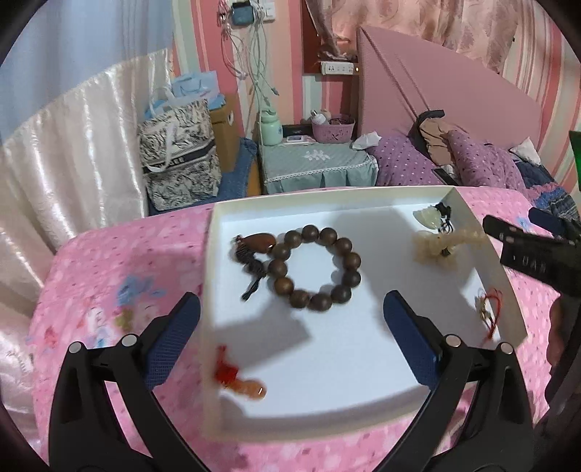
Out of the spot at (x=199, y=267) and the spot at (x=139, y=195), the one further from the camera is the spot at (x=139, y=195).
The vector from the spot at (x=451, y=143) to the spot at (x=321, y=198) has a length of 920 millimeters.
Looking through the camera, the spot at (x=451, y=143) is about 757 millimeters away.
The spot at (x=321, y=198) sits 259 millimeters from the camera.
